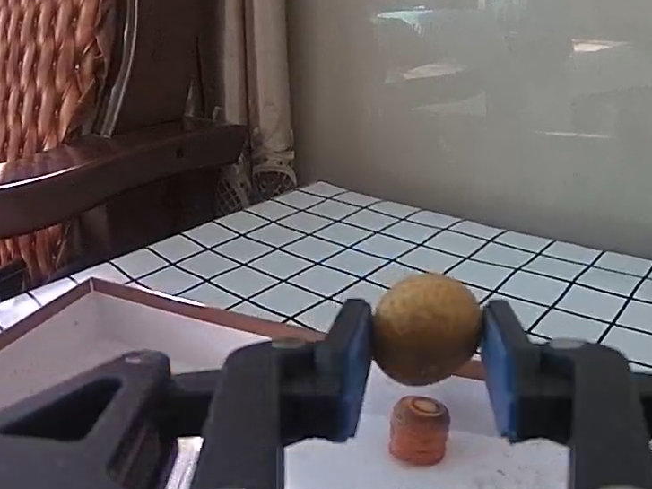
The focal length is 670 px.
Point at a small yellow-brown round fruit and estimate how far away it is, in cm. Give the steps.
Pixel: (426, 318)
Edge pixels: (426, 273), (426, 384)
Apparent span = 384 - 273 = 111 px
Physical span ~ 2.3 cm
Distance from the camera = focal length * physical span / apparent span = 670 * 2.3 / 111 = 13.9 cm
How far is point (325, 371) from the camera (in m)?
0.100
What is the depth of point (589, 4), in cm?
54.9
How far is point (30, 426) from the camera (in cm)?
6.7
